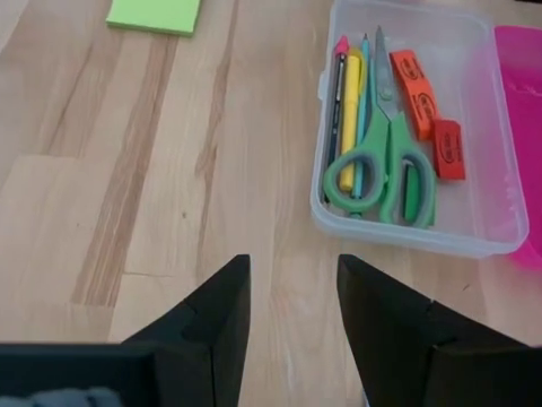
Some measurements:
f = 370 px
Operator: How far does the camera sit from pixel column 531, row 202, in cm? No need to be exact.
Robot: approximately 28 cm
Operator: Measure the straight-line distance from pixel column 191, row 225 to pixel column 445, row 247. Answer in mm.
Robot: approximately 166 mm
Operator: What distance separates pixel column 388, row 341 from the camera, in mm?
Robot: approximately 74 mm
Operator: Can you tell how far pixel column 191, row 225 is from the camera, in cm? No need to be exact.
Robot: approximately 25 cm
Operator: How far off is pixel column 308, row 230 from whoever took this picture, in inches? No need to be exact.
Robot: approximately 10 in
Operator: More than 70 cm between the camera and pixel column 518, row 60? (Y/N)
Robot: N
